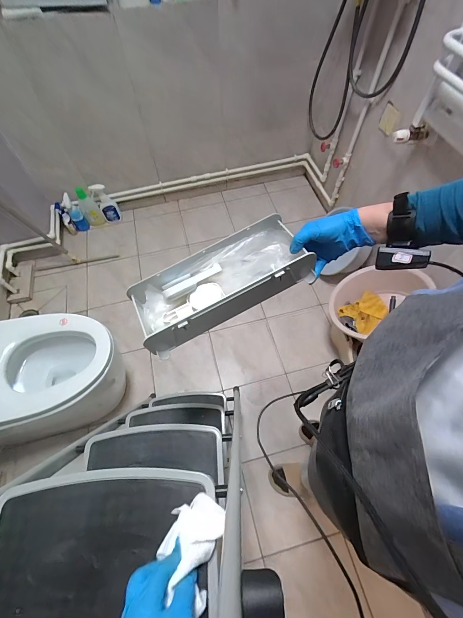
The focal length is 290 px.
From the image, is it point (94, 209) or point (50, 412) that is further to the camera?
point (94, 209)

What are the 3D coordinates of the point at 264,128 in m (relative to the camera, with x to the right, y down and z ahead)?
(0.166, -0.901, 1.424)

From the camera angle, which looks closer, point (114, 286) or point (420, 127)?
point (420, 127)

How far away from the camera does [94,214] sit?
5.327 ft

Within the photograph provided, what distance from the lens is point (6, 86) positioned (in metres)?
1.119

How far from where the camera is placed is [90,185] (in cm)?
147.5

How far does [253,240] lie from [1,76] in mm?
1317

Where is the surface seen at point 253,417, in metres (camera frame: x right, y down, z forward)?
(0.093, 0.467, 1.231)

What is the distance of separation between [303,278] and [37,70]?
137.7 cm

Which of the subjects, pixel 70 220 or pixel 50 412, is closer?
pixel 50 412

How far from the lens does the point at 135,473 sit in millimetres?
401

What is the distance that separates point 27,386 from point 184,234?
113.3 centimetres

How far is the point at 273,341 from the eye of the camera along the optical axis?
143.1cm

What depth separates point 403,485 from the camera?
0.625 feet

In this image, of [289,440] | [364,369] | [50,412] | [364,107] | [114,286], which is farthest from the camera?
[114,286]

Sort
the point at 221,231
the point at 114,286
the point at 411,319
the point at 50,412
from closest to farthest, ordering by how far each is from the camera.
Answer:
the point at 411,319
the point at 50,412
the point at 114,286
the point at 221,231

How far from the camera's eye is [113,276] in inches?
59.49

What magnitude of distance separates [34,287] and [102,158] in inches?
30.28

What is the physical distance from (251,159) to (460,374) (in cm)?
165.8

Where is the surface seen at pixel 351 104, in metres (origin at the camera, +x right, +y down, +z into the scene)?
(0.488, -0.834, 1.162)

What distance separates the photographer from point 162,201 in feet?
5.618

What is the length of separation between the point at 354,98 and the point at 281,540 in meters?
1.718

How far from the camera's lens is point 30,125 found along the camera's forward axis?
1.245 metres
